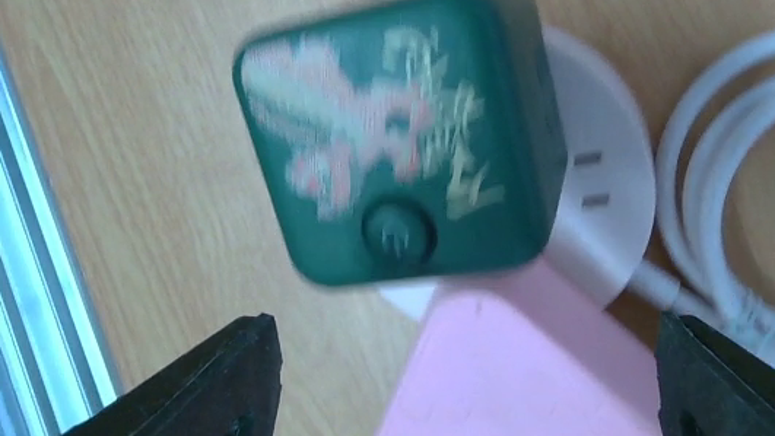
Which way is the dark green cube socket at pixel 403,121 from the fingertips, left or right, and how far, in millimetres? 12 mm to the left
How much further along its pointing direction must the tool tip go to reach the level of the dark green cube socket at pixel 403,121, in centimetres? approx. 2.6 cm
